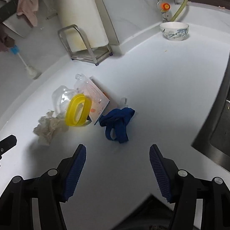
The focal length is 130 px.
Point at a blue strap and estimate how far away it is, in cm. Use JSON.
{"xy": [117, 121], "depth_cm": 21.2}
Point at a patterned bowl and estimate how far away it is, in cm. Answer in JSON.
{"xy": [174, 30], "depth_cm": 33.5}
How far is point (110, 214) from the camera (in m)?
0.15
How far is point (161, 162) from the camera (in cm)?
8.8
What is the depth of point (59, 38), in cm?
44.9
